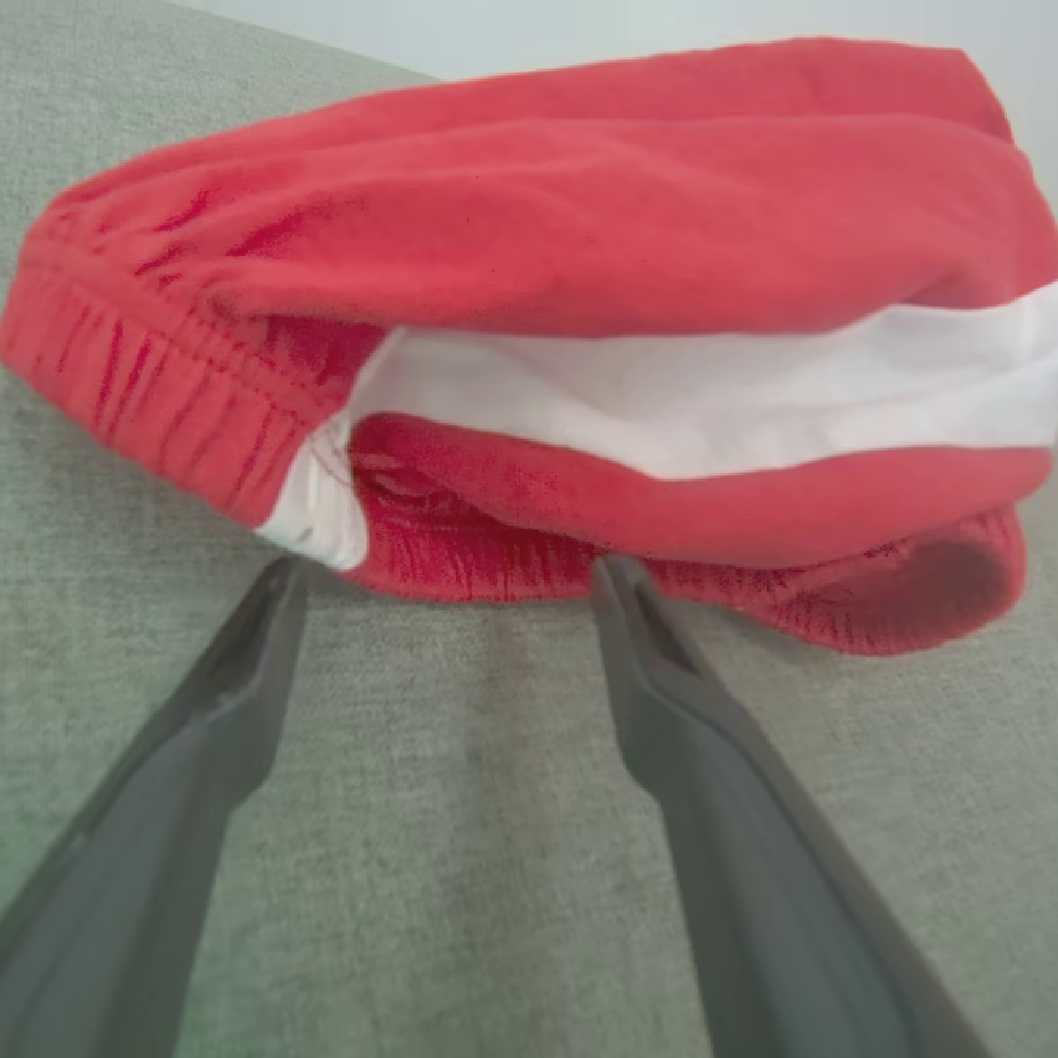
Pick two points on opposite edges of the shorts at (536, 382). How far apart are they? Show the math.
Actual span: about 10.4 cm
Endpoints: (509, 599), (576, 66)
Apparent span = sqrt((576 - 509)^2 + (599 - 66)^2) = 537 px
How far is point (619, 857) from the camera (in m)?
0.116
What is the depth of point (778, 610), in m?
0.144
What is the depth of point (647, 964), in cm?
10.9
